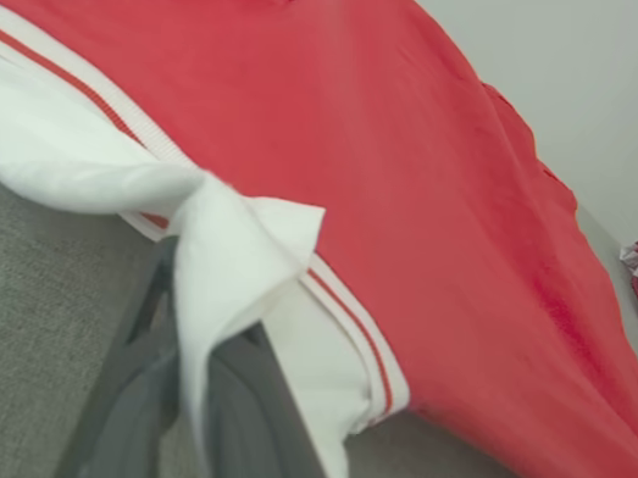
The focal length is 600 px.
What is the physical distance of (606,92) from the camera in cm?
73.5

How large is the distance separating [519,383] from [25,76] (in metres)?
0.211

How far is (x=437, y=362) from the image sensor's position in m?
0.217

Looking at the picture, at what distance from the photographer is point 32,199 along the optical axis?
0.139m

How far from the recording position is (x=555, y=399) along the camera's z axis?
25.7 centimetres

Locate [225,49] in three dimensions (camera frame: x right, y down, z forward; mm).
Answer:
(-33, -69, 212)

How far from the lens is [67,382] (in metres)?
0.130

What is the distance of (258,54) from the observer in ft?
0.729

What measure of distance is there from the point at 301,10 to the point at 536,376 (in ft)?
0.577

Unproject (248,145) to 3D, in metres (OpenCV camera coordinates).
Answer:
(-0.023, -0.032, 0.199)

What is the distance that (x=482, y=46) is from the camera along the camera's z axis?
681 mm

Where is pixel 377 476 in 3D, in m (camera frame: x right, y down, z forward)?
(0.018, 0.076, 0.195)

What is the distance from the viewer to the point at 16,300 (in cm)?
12.7

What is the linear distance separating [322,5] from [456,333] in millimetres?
147

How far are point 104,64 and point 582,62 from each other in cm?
65.6

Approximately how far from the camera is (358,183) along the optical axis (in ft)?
0.754
